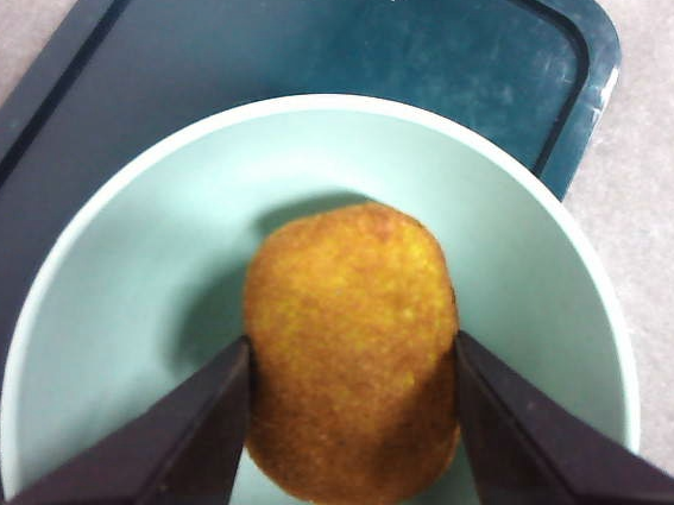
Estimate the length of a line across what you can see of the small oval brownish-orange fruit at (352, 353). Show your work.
Physical span ≈ 4.2 cm
Edge pixels: (254, 356), (451, 352)
Span in the image = √((451 − 254)² + (356 − 352)²) = 197 px
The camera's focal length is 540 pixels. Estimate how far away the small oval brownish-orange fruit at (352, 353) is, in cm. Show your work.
Distance from the camera = focal length × physical span ÷ span in the image = 540 × 4.2 ÷ 197 = 11.5 cm
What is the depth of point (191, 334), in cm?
15.1
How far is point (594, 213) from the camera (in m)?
0.179
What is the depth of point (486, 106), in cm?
17.9
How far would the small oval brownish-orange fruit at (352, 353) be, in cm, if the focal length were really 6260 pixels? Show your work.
Distance from the camera = focal length × physical span ÷ span in the image = 6260 × 4.2 ÷ 197 = 133.5 cm
